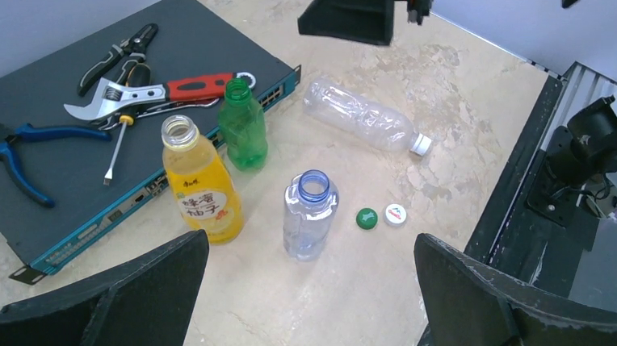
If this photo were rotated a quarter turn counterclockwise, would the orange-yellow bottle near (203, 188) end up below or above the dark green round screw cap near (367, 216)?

below

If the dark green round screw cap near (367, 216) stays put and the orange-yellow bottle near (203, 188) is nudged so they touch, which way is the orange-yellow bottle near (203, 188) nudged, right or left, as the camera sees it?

right

